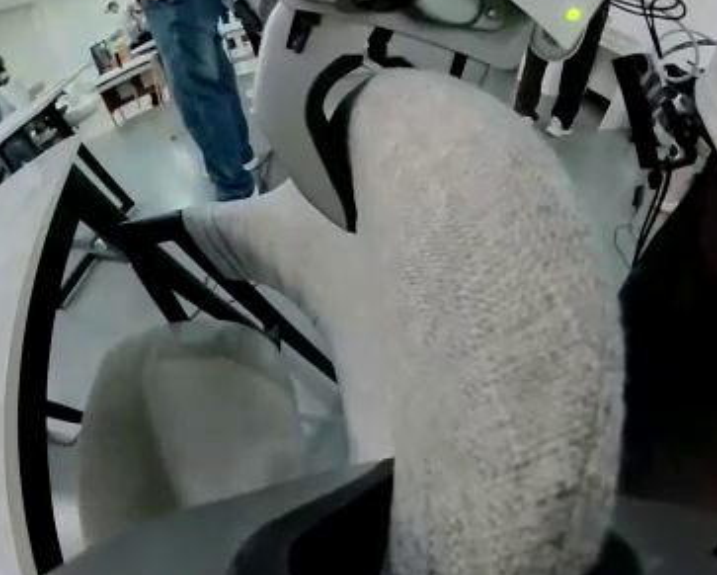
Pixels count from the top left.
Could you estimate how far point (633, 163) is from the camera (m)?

1.53 m

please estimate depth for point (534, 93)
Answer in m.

1.42 m

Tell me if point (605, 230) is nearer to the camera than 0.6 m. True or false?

false

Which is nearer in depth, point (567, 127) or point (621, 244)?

point (621, 244)

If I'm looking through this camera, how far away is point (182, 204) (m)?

1.57 m

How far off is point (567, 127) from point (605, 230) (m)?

0.88 m

